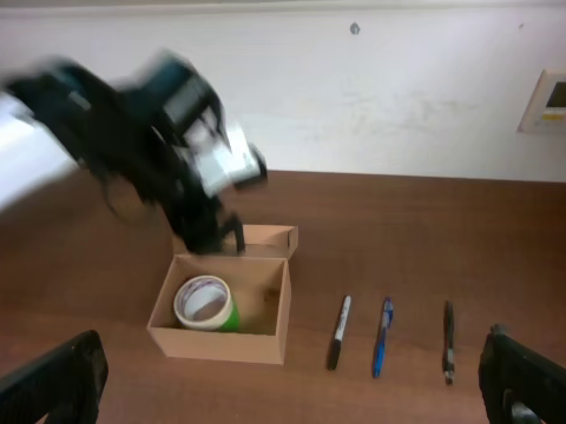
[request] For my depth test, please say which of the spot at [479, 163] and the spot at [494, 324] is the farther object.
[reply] the spot at [479, 163]
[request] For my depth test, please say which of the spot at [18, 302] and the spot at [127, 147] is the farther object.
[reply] the spot at [18, 302]
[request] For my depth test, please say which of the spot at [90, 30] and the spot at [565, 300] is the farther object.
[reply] the spot at [90, 30]
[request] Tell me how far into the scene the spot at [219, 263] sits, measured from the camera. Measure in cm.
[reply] 65.5 centimeters
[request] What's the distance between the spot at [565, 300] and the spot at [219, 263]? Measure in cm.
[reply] 59.6 centimeters
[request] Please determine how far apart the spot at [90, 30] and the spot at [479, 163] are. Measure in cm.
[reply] 85.1 centimeters
